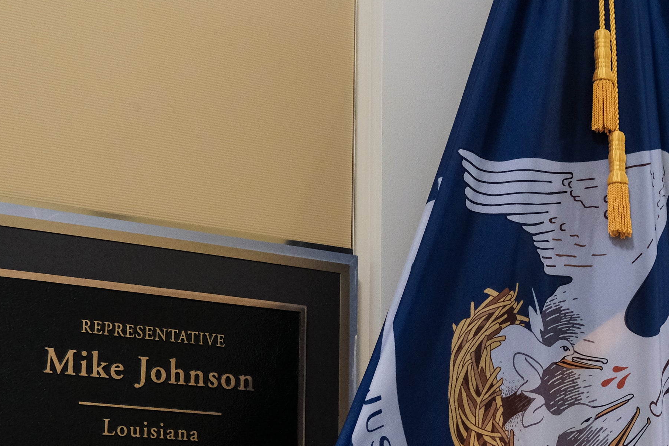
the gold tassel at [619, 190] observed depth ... 4.6 ft.
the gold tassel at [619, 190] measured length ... 0.3 ft.
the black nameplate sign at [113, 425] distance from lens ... 4.4 ft.
